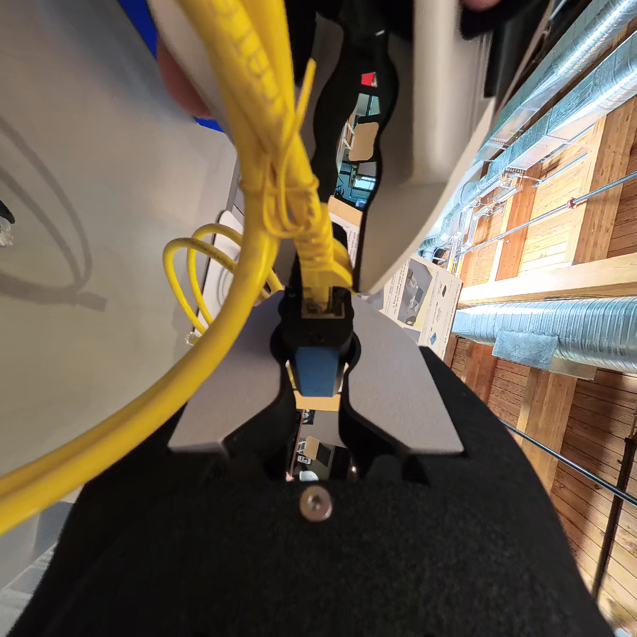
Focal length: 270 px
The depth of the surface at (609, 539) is 2072 mm.
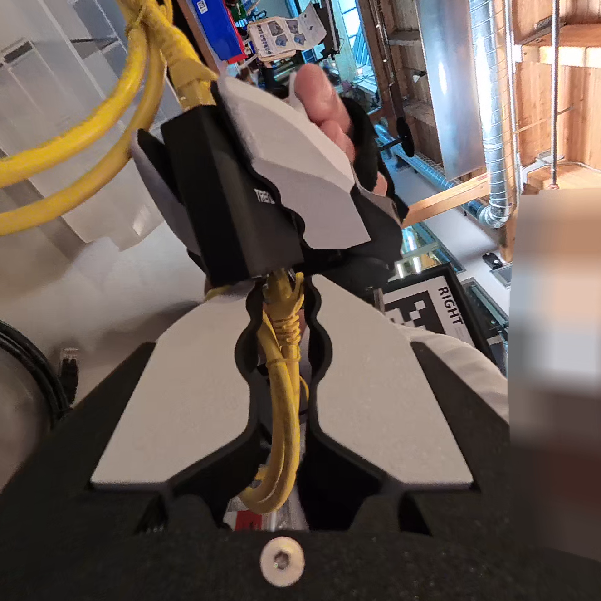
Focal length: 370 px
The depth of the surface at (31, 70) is 249 mm.
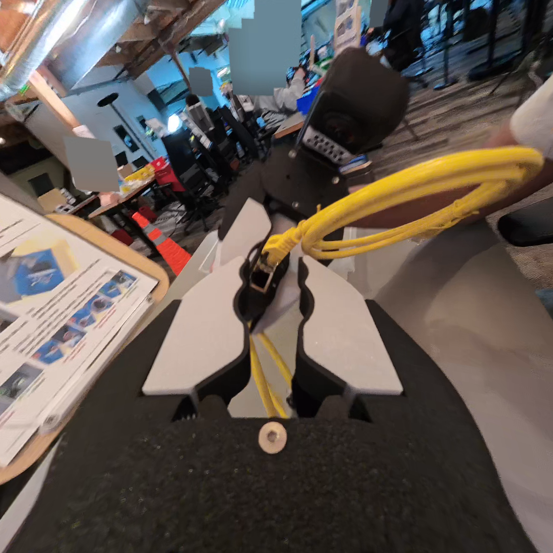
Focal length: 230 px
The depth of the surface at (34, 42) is 3292 mm.
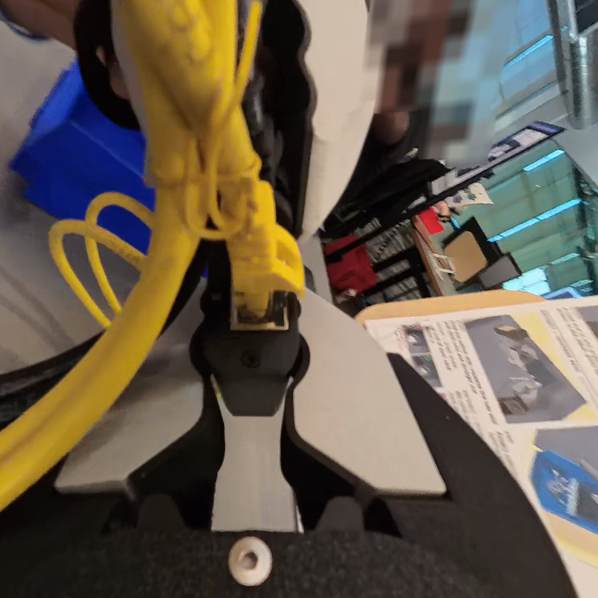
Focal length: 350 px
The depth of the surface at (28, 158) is 245 mm.
